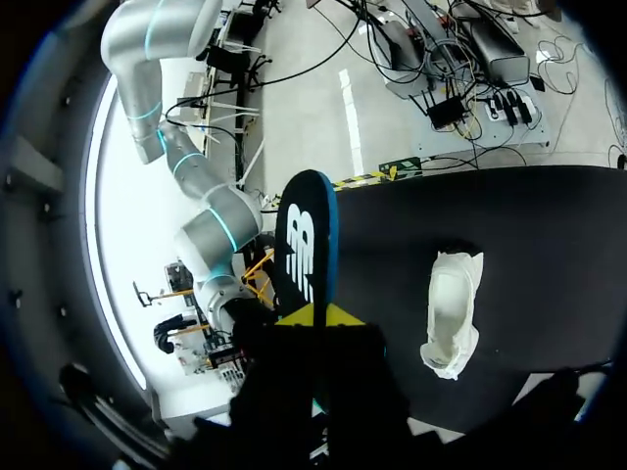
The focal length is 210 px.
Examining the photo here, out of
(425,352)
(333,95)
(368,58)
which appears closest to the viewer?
(425,352)

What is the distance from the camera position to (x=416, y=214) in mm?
383

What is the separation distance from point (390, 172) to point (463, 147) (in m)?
0.510

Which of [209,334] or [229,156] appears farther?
[229,156]

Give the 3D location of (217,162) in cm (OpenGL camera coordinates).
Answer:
(-157.0, 106.9, -281.9)

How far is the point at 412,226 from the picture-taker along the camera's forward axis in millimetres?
394

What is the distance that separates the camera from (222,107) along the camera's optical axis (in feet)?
7.812

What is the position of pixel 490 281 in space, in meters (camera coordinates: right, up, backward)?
(0.313, -0.092, -0.269)

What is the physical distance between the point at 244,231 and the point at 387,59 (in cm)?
95.5

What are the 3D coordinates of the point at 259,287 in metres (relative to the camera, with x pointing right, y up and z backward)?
(-0.874, -0.843, -2.908)

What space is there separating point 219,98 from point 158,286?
3.002m

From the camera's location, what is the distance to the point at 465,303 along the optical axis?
249 millimetres

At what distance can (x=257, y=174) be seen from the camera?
8.881 ft

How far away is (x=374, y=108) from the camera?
1187 mm

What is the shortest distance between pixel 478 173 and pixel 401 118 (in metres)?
0.998

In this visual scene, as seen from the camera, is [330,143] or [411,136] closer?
[411,136]

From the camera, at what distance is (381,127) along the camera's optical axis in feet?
3.873

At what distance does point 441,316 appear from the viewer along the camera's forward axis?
285 millimetres

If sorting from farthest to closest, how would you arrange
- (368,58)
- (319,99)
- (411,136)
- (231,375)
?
(231,375), (319,99), (368,58), (411,136)

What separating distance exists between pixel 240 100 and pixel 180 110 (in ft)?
3.456

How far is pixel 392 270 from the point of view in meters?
0.444

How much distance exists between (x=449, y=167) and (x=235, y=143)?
10.279 feet

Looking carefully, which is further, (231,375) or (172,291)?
(231,375)
